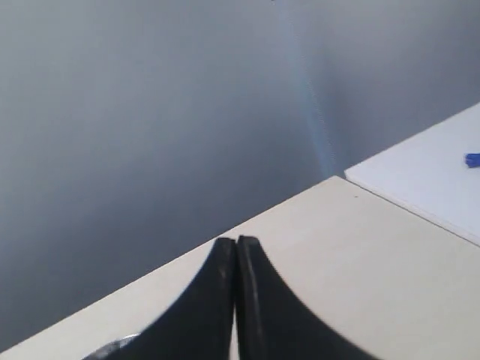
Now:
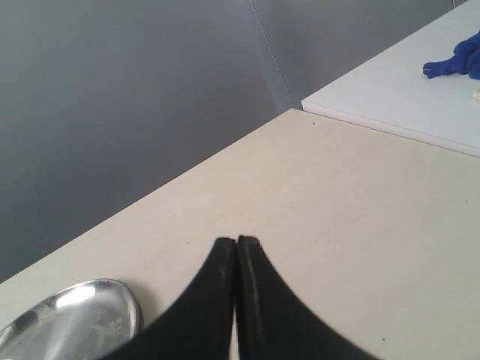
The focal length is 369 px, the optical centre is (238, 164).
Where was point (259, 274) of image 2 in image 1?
on the gripper
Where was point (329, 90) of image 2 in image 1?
[372, 163]
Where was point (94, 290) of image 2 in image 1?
hidden
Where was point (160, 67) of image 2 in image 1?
[217, 124]
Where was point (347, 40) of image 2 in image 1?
[392, 109]
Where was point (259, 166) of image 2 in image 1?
[303, 235]
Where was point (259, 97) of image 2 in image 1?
[304, 155]
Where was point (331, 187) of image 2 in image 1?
[369, 270]
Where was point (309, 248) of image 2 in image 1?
[346, 330]
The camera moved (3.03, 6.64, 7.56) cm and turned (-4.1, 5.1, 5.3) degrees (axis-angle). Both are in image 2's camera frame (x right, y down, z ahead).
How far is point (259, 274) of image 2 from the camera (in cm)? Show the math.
Same point in image 1: it moves with the camera, so can't triangulate
Depth by eye ≈ 9.1 cm
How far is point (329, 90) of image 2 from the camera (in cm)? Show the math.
Same point in image 1: (372, 163)
Lens distortion: small
With the camera's turn undone = (372, 163) rotated by (4.1, -5.1, -5.3) degrees = (335, 126)
Shift in y = 126 − 90 = 36 px
Pixels from centre = 126 − 164 = -38 px
Depth = (focal length × move down − pixels from centre × move ahead) / shift = (369 × 6.64 − (-38) × 7.56) / 36 = (2450.16 − (-287.28)) / 36 = 2737.44 / 36 = 76.0 cm
